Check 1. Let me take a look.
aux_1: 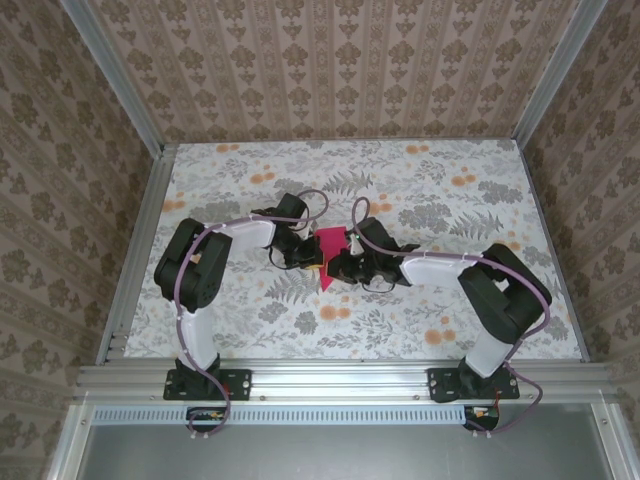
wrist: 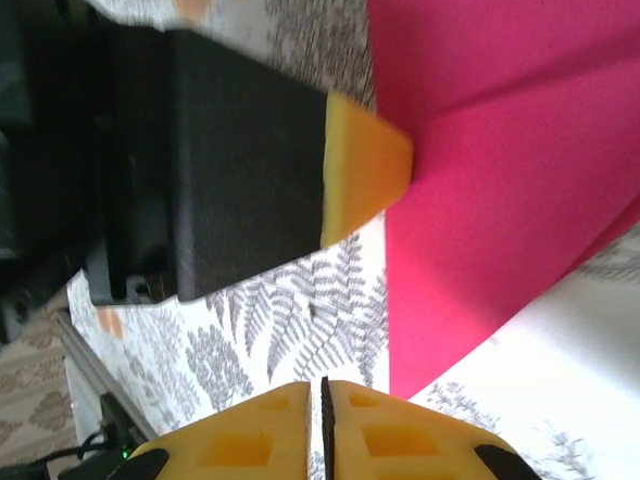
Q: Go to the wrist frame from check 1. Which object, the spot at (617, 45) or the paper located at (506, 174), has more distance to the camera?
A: paper located at (506, 174)
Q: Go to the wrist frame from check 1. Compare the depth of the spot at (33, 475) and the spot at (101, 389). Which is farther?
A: spot at (101, 389)
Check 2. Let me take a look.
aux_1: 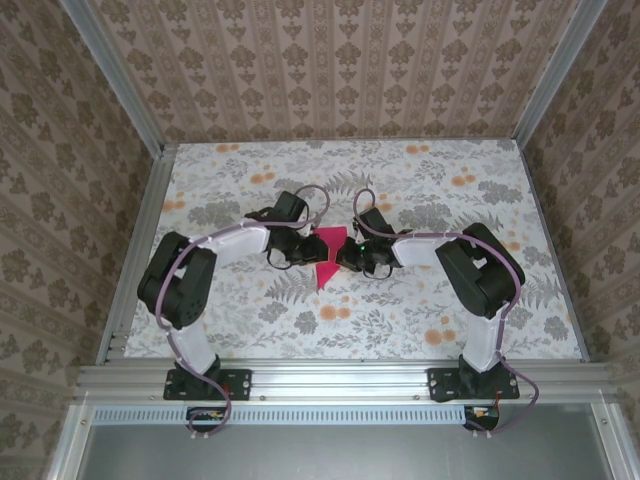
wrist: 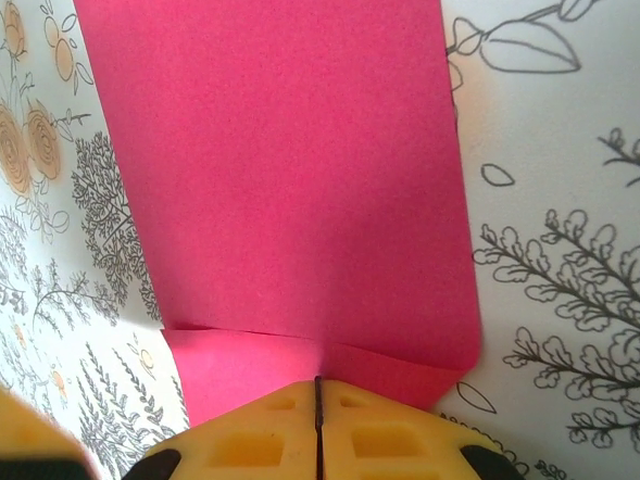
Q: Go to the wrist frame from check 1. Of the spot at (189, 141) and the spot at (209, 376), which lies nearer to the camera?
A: spot at (189, 141)
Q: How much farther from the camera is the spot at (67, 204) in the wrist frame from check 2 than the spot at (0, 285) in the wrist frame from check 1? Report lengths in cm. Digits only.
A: 8
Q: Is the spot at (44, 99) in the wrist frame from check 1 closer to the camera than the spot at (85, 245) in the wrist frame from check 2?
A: yes
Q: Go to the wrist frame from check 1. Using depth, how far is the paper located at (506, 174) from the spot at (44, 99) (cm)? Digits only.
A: 10
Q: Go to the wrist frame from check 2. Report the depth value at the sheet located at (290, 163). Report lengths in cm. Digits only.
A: 8
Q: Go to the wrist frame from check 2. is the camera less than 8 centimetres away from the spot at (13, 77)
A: no
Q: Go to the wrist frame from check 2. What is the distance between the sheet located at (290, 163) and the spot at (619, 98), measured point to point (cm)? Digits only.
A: 5
